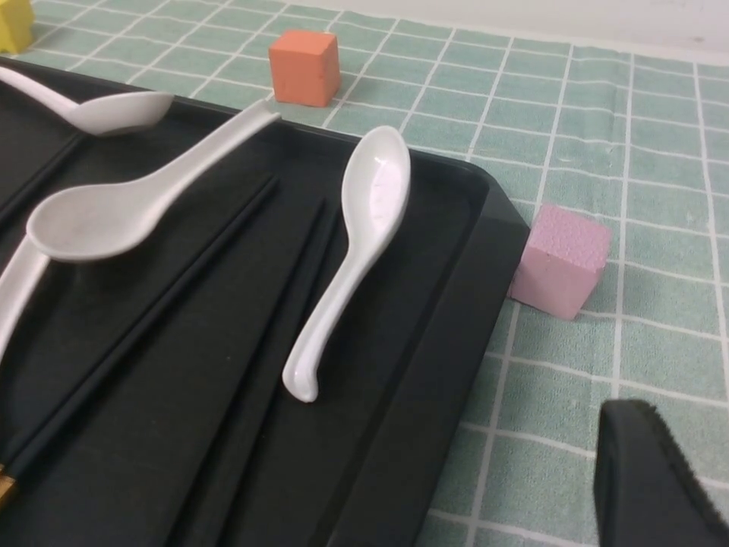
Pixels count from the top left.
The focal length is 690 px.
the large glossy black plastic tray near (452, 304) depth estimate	0.282 m.
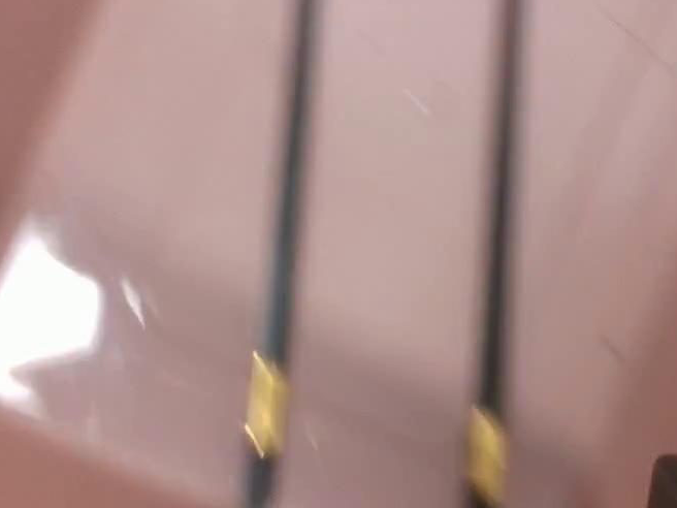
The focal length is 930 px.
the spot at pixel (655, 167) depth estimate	0.273 m.
